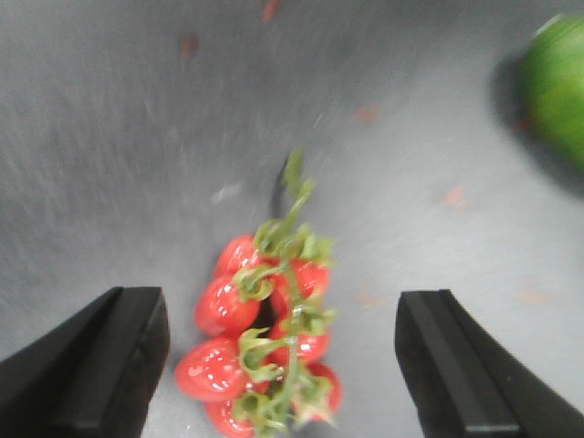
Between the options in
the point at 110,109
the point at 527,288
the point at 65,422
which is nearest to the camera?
the point at 65,422

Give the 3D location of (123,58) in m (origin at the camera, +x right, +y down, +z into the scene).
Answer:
(-0.077, -0.070, 0.226)

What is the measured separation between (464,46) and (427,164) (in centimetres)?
6.6

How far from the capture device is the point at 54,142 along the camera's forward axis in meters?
0.214

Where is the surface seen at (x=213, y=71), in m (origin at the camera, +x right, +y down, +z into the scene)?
(-0.033, -0.063, 0.224)

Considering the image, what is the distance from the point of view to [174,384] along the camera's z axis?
189 mm

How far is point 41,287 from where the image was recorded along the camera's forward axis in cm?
19.8

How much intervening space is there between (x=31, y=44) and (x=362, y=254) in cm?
19.2

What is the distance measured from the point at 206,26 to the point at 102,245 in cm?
12.0

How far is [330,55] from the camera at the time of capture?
0.227 m

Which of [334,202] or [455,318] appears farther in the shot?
[334,202]

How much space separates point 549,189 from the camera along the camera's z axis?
8.22 inches

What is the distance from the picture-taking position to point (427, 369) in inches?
3.38

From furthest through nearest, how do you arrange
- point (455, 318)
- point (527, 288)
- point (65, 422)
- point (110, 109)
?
point (110, 109)
point (527, 288)
point (455, 318)
point (65, 422)

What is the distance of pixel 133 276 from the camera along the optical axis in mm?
199

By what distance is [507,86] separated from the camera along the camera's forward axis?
0.727 ft

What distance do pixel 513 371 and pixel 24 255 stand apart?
7.74 inches

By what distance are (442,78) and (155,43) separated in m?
0.143

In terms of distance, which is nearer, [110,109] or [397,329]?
[397,329]

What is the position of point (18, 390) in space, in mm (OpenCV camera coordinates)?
(-38, 28, 67)

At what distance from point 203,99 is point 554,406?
189 millimetres

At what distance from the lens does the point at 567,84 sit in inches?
7.22
